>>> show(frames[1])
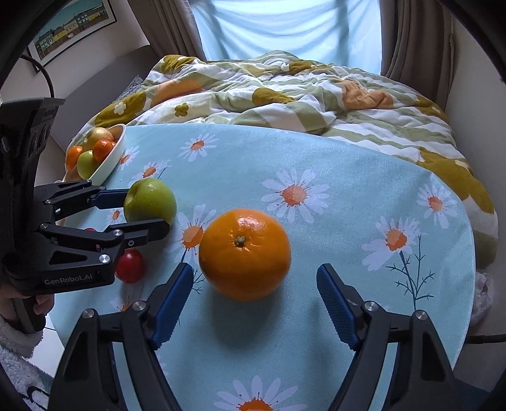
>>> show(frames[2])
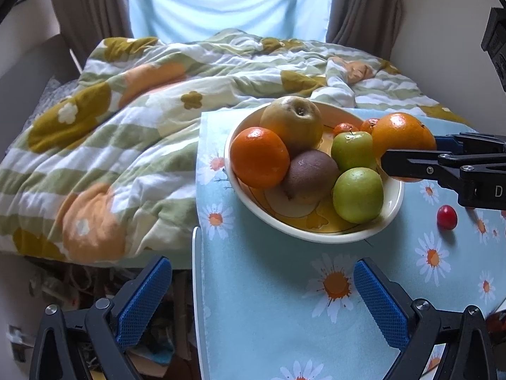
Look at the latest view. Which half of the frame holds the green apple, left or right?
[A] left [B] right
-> [B]
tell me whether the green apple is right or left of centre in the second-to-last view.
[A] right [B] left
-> [B]
